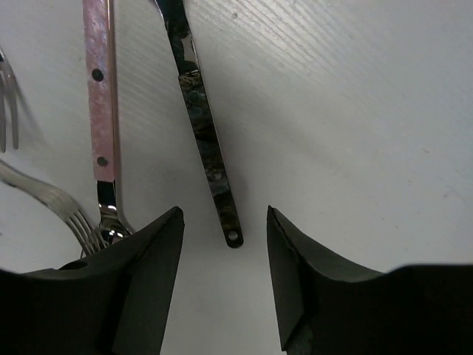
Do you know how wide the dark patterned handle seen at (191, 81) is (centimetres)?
Looks like 1 cm.
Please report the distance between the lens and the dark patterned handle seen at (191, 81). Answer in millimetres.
The dark patterned handle seen at (191, 81) sits about 149 mm away.
